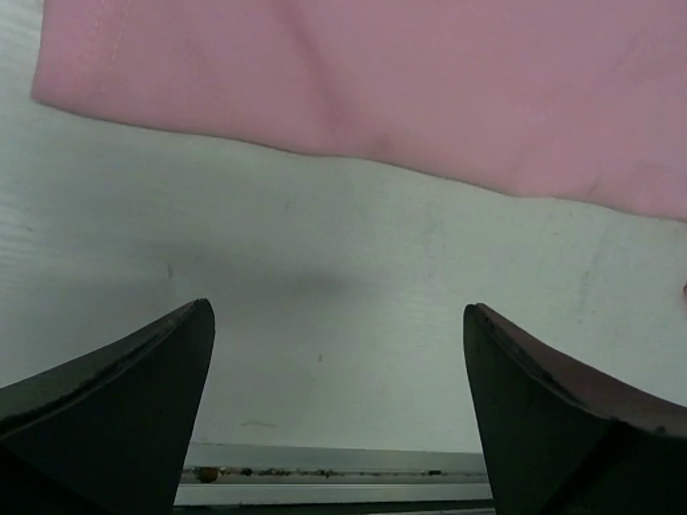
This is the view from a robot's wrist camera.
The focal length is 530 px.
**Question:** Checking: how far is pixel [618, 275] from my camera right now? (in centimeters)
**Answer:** 28.1 centimeters

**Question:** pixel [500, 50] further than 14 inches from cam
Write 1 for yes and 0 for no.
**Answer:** 0

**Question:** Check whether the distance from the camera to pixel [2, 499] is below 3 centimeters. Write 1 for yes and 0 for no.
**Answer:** 0

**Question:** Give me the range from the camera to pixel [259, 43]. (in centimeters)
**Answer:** 17.5 centimeters

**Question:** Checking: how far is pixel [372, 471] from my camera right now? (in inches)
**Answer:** 9.8 inches

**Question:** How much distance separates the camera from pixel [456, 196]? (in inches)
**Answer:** 8.8 inches

